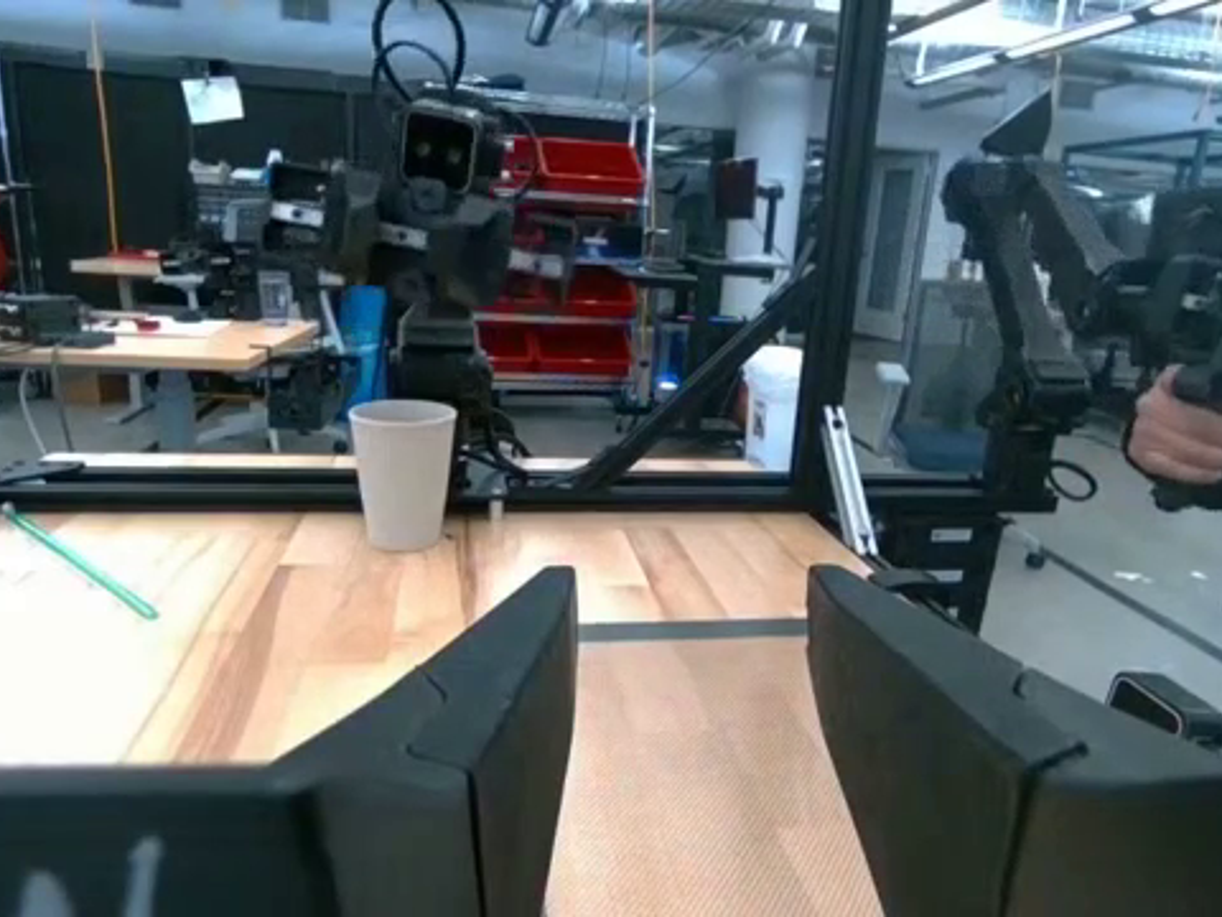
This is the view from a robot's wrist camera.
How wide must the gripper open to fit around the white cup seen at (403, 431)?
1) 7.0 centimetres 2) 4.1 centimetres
1
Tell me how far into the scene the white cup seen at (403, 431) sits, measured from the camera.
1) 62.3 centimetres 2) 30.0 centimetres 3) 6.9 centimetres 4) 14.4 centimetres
1
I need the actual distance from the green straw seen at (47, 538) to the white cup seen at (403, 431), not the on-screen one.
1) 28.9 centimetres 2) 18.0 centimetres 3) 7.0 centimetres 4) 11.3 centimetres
1
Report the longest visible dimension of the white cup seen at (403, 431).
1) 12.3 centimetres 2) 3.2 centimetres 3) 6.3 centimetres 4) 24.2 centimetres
1
